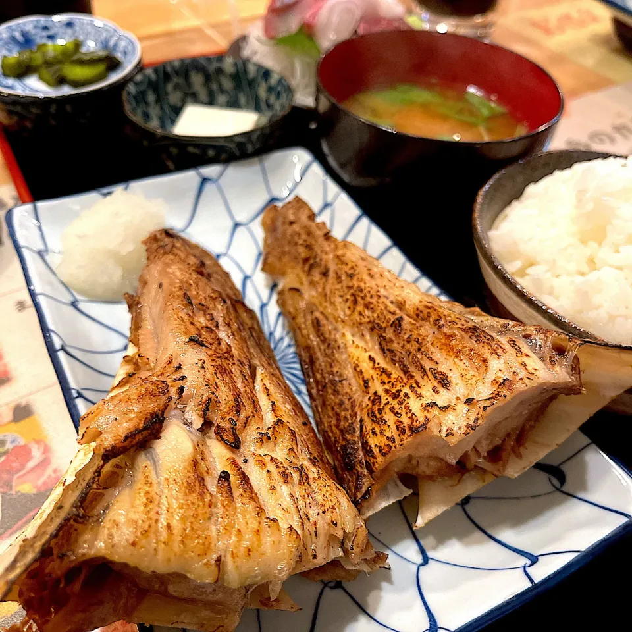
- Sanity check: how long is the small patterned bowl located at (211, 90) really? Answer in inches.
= 3.5
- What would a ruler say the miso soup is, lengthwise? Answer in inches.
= 3.7
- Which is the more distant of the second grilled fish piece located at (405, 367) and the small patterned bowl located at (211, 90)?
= small patterned bowl
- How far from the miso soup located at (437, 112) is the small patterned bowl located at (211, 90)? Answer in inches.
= 4.9
